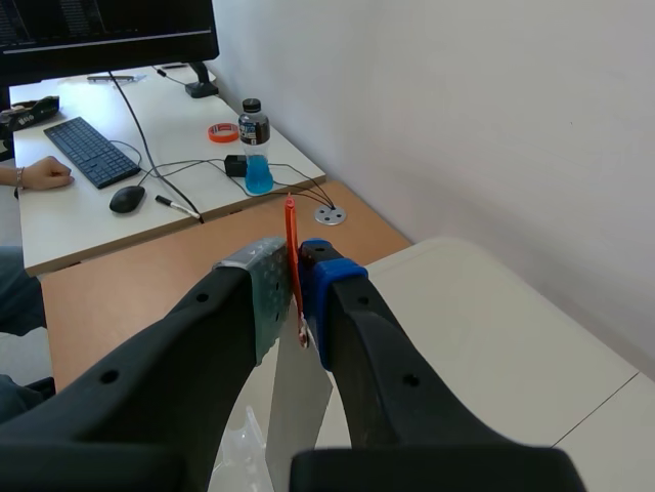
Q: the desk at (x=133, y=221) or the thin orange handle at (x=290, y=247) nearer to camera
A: the thin orange handle
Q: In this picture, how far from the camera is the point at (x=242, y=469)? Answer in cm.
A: around 26.3 cm
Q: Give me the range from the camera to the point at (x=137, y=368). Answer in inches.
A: around 2.5 in
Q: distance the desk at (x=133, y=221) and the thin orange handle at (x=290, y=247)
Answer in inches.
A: around 34.4 in
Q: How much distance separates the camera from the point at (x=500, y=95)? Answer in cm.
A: around 58.1 cm
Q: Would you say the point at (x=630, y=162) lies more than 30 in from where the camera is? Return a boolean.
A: false
